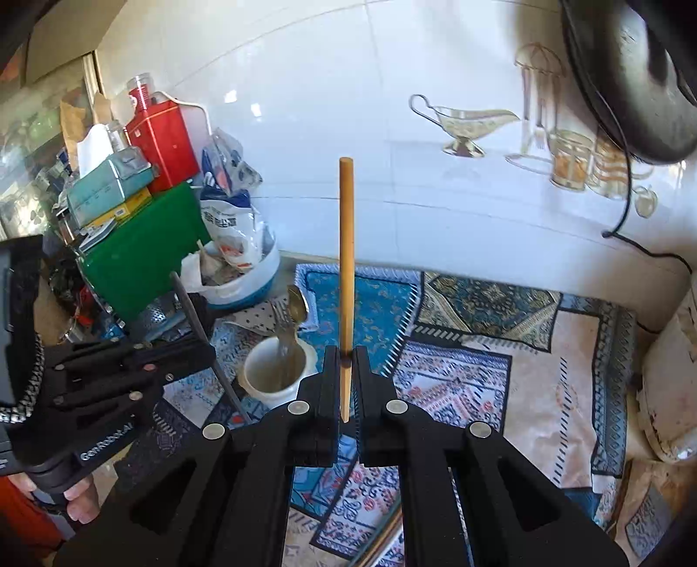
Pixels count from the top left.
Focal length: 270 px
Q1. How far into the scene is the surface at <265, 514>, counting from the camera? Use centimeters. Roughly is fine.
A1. 4

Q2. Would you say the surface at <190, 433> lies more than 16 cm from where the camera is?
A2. yes

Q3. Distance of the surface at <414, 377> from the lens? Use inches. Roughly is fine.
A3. 14

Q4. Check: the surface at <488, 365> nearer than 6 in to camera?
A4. no

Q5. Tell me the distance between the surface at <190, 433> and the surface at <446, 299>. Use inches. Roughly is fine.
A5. 19

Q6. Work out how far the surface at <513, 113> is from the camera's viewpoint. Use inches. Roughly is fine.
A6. 8

